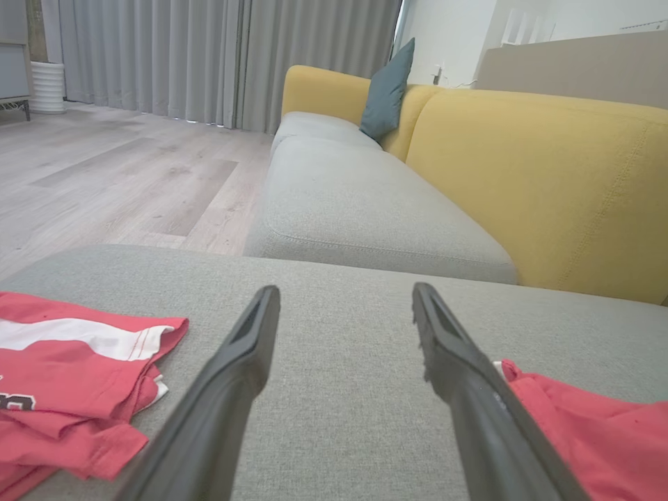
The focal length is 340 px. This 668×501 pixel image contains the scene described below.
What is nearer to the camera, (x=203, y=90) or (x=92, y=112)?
(x=92, y=112)

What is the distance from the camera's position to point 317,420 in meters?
0.230

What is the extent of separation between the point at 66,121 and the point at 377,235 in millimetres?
2929

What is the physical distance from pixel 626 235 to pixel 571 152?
19.0 centimetres

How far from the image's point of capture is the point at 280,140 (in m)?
1.616

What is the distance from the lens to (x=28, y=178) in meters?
1.464

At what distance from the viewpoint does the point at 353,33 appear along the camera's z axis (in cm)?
329.1

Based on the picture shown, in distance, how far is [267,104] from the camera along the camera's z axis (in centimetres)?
348.1

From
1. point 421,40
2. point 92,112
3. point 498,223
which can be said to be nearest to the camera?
point 498,223

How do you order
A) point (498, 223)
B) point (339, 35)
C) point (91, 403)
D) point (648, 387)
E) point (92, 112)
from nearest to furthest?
point (91, 403)
point (648, 387)
point (498, 223)
point (92, 112)
point (339, 35)

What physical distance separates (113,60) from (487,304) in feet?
13.124

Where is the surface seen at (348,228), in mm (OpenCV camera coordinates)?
(29, -41, 651)

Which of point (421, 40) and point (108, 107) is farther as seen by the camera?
point (108, 107)

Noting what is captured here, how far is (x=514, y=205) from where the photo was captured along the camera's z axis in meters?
0.799

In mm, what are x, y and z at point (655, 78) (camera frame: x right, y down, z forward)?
(805, -433, 808)

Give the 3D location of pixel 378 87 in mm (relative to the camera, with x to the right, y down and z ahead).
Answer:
(252, -911, 1923)

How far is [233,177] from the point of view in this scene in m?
1.997

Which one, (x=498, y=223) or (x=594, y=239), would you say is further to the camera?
(x=498, y=223)

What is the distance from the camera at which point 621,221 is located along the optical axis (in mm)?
590

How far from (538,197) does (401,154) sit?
1.029 meters

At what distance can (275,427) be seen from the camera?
0.221 m

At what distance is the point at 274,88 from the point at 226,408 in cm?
377.8

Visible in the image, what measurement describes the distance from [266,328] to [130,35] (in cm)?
405.3
